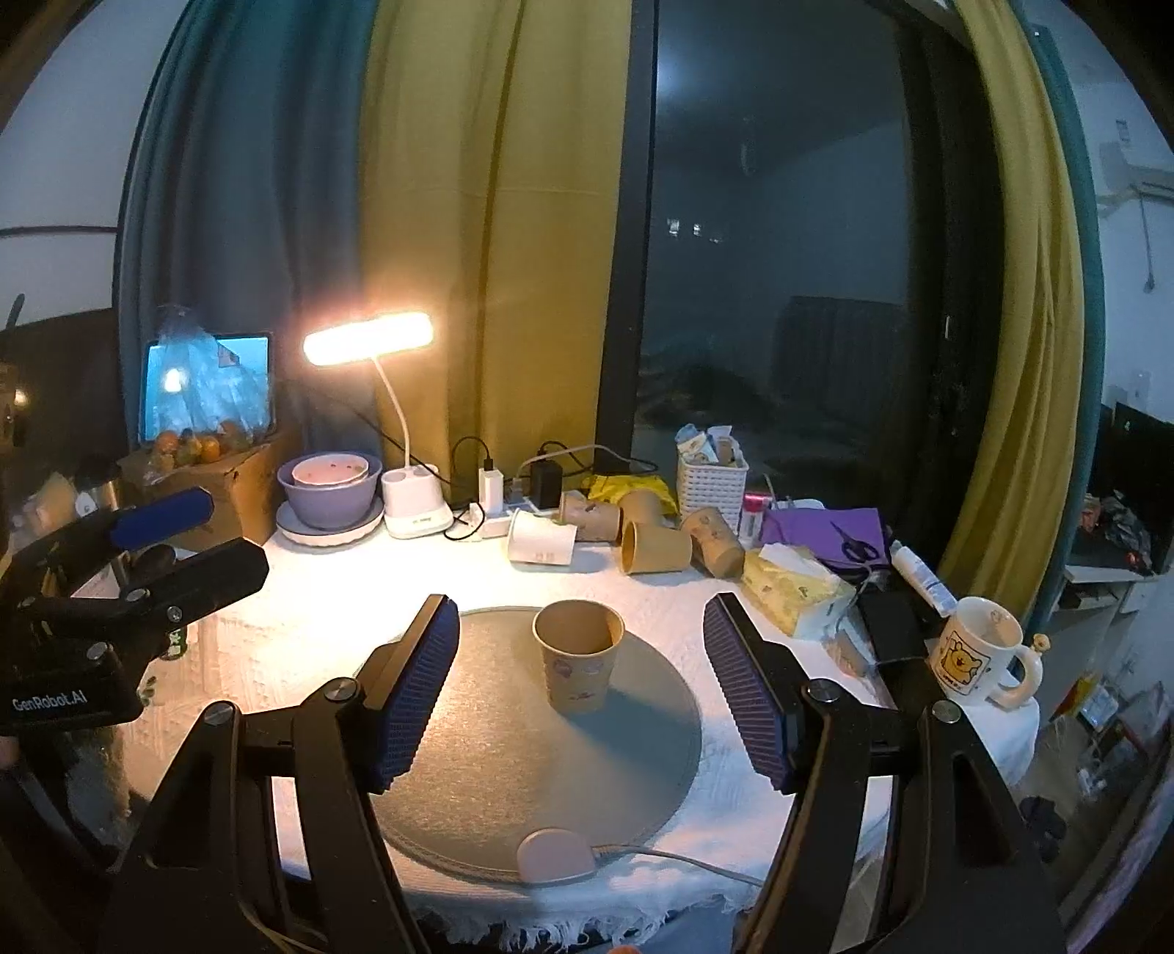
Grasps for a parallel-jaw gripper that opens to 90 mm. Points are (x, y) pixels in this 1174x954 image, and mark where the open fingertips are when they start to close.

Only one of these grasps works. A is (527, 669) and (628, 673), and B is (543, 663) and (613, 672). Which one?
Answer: A

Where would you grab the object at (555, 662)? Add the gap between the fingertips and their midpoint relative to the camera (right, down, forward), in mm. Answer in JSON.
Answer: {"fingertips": [[526, 671], [629, 674]], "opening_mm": 82, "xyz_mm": [-2, 153, 336]}

